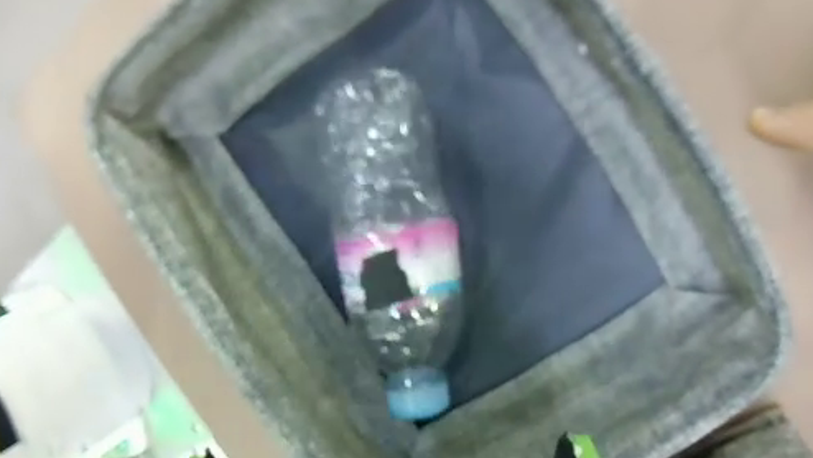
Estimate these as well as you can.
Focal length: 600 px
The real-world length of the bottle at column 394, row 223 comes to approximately 172 mm.
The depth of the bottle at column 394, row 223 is 265 mm.
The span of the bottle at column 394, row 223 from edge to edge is 57 mm.
